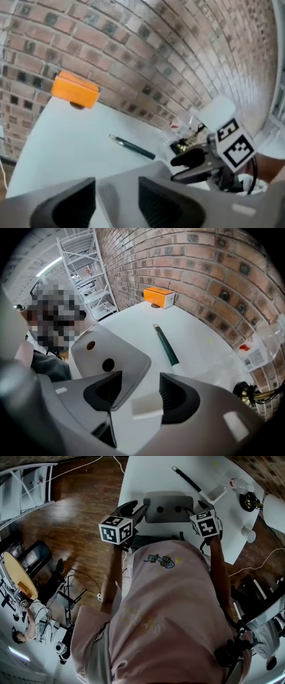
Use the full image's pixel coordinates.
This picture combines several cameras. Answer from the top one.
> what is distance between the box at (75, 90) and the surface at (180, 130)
42.7 centimeters
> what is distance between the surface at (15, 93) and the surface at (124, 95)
49.6 centimeters
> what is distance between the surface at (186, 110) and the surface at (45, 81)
77.6 centimeters
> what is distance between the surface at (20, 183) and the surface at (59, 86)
29.4 centimeters
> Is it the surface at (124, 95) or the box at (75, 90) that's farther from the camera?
the surface at (124, 95)
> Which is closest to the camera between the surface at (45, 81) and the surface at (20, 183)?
the surface at (20, 183)
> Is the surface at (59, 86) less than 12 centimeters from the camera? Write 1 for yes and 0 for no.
0
